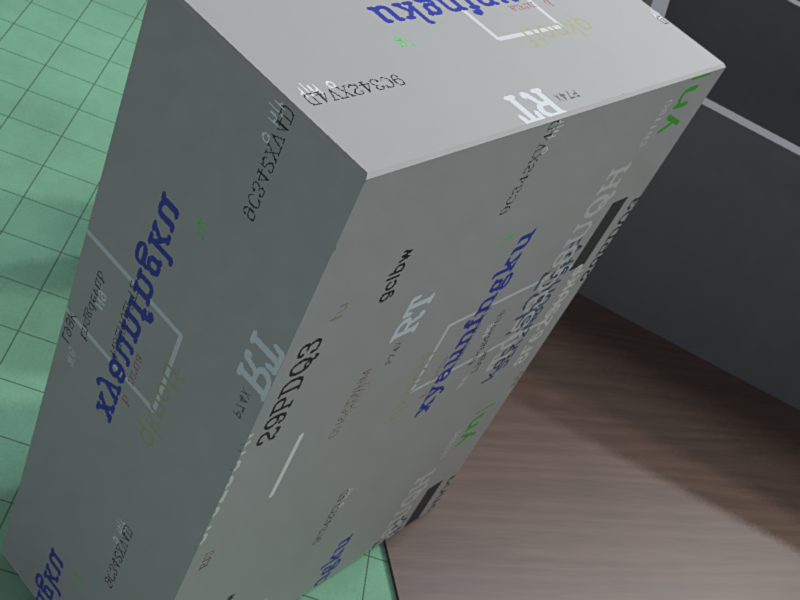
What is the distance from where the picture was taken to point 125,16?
0.603m

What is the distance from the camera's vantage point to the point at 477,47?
25.5 cm

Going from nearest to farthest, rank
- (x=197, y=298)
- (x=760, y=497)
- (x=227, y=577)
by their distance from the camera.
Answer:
1. (x=197, y=298)
2. (x=227, y=577)
3. (x=760, y=497)

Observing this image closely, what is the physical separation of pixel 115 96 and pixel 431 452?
0.907 feet

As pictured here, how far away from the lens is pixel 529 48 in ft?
0.870

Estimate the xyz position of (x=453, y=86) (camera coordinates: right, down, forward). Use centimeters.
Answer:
(1.1, -4.5, 23.8)

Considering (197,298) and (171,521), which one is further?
(171,521)

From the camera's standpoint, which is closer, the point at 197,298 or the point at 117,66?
the point at 197,298

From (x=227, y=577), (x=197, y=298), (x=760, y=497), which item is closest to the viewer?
(x=197, y=298)

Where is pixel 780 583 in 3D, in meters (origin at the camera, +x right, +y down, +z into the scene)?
(0.161, 0.120, 0.476)

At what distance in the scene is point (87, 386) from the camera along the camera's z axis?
0.288 m

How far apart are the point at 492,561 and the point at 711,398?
0.181 metres

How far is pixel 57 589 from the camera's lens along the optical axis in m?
0.334

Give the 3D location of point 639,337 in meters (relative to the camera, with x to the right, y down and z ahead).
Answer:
(0.121, 0.019, 0.566)

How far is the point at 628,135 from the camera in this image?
0.288m

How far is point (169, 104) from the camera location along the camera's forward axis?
0.233m

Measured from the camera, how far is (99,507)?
0.302 metres

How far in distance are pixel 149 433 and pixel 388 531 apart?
6.00 inches

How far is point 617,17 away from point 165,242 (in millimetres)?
137

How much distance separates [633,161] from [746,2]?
0.403 meters

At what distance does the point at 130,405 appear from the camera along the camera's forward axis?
27.7 centimetres

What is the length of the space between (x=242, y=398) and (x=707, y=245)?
0.347 m

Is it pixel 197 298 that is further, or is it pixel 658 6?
pixel 658 6
